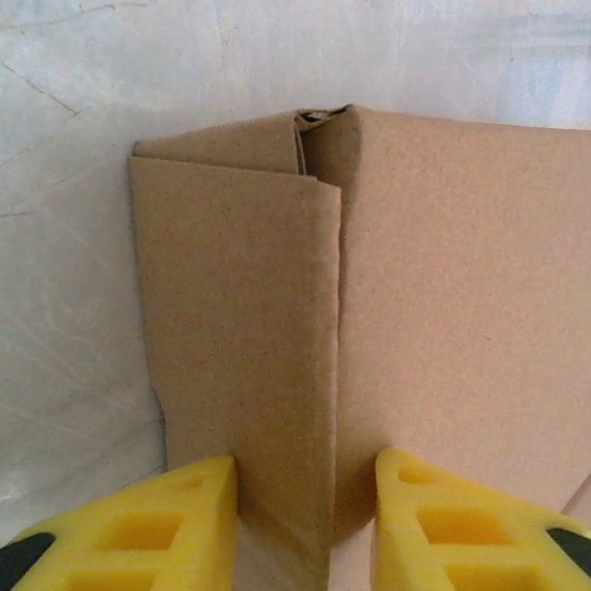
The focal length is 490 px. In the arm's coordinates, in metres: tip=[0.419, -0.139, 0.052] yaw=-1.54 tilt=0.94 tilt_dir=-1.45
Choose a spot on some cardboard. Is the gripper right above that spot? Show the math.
Cardboard: pixel (369, 280)
Where the gripper would land: (183, 421)
Error right in the image ≈ 0.002 m
Error up in the image ≈ 0.043 m
Image right, in the arm's axes = (cos(yaw), sin(yaw)) = (cos(-1.54), sin(-1.54)) = (0.031, -1.000)
Image up, in the arm's axes = (-sin(yaw), cos(yaw)) = (1.000, 0.031)
Move = error right × image right + error up × image up = 0.002 × (0.031, -1.000) + 0.043 × (1.000, 0.031) = (0.043, -0.001) m
Target = tip + move = (0.419, -0.139) + (0.043, -0.001) = (0.462, -0.140) m
Distance to move = √(0.043² + (-0.001)²) = 0.043 m
Lined up (within 0.02 m)? 0.043 ≥ 0.02, so no
